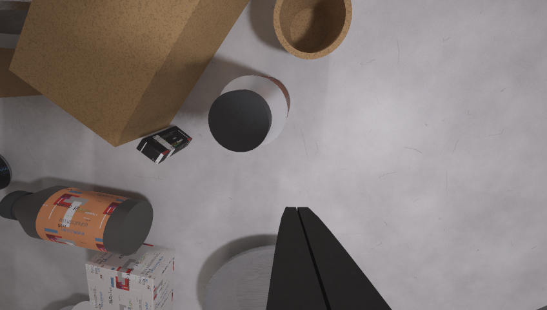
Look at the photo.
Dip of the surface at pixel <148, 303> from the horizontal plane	0°
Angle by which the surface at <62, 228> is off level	14°
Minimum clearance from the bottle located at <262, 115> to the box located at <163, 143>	6.2 centimeters
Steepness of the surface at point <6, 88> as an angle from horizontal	90°
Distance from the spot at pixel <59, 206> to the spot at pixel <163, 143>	13.0 centimeters
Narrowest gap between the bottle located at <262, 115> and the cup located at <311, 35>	2.1 centimeters
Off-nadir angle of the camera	19°
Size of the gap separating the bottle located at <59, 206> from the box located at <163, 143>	7.2 centimeters
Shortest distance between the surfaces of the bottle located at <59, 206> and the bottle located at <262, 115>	14.2 centimeters
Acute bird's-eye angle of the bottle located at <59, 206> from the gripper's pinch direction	8°
